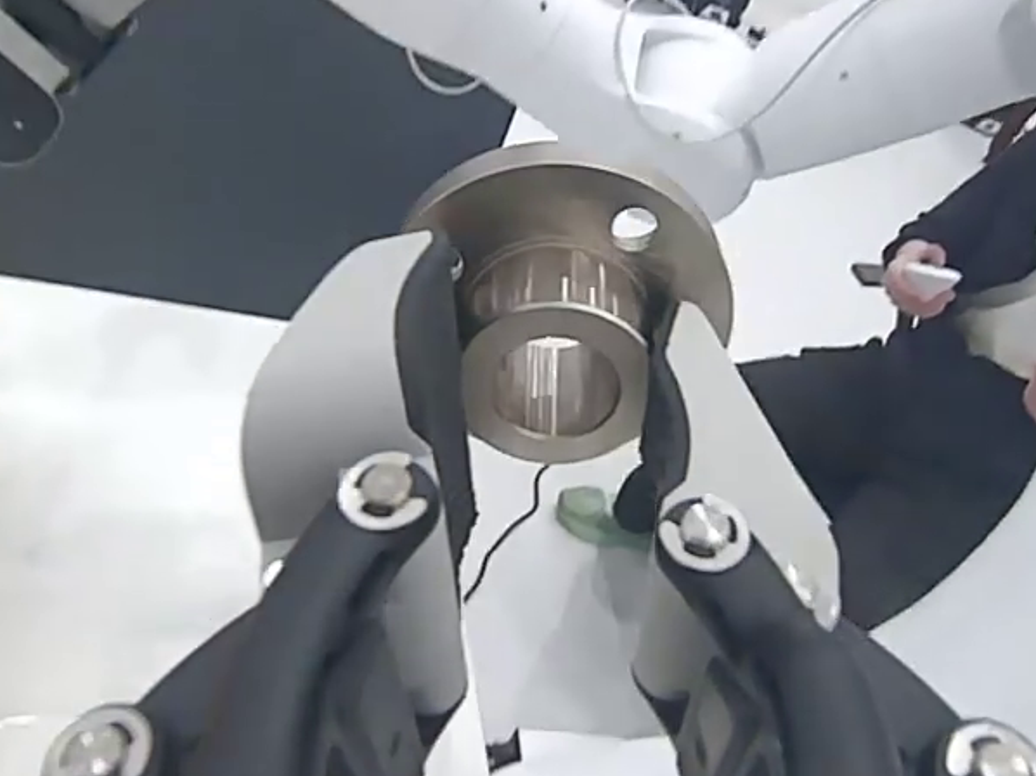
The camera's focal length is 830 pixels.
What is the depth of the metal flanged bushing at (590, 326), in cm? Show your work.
Real span ≈ 4.9 cm
Edge pixels: (536, 144), (625, 441)
Span in pixels = sqrt((625 - 536)^2 + (441 - 144)^2) = 310 px
Depth = focal length * real span / span in pixels = 830 * 4.9 / 310 = 13.1 cm
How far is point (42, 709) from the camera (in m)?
0.374
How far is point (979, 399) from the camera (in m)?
1.085
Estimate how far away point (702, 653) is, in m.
0.086
